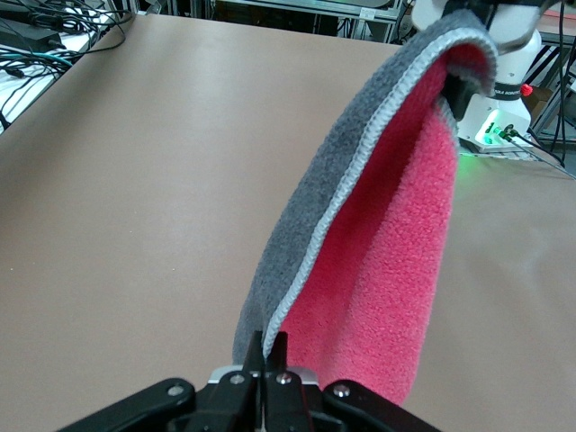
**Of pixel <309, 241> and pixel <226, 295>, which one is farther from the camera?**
pixel <226, 295>

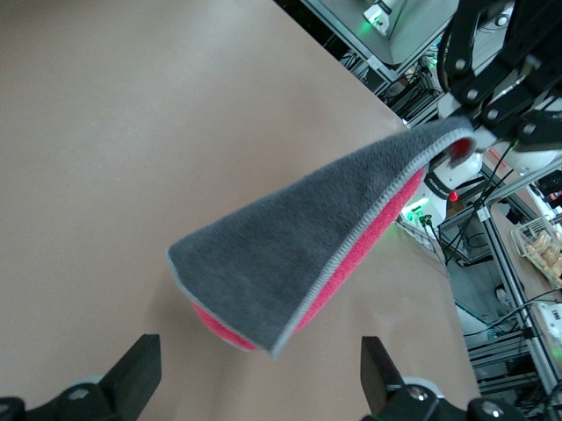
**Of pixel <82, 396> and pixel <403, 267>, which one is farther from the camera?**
pixel <403, 267>

